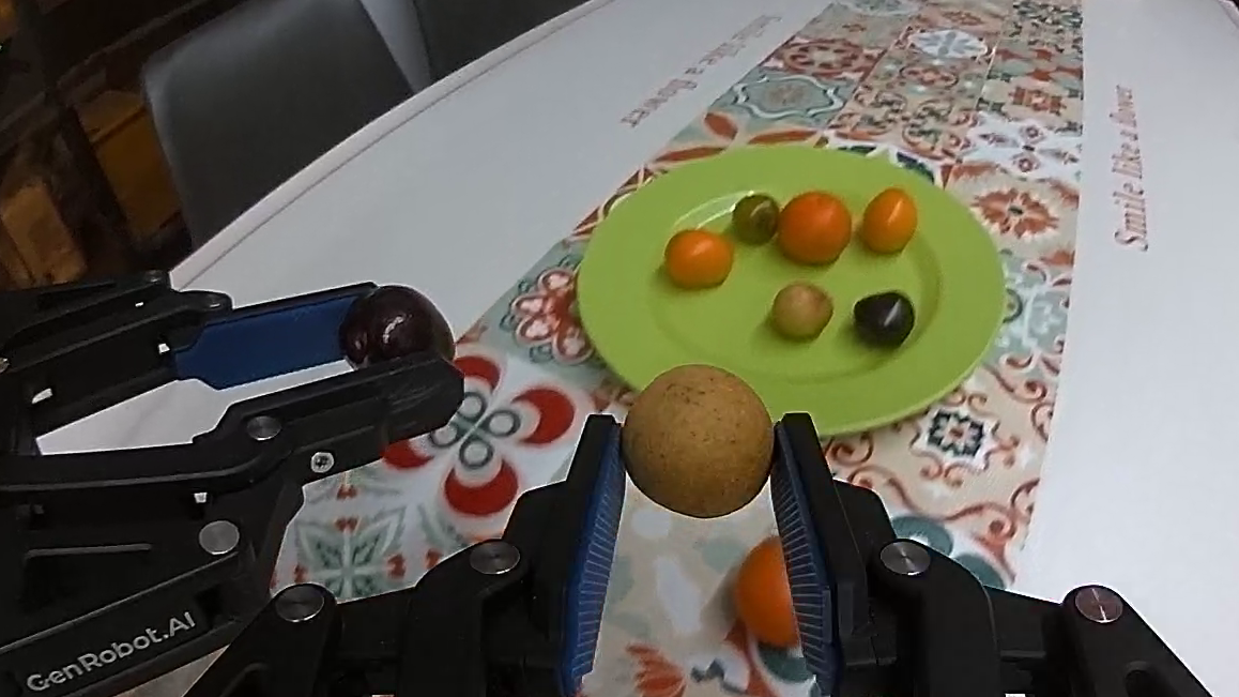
the plate depth estimate (metres) ... 0.276
width of the tan round fruit (metres) ... 0.026
depth of the orange (metres) ... 0.193
the tan round fruit depth from viewpoint (metres) ... 0.105
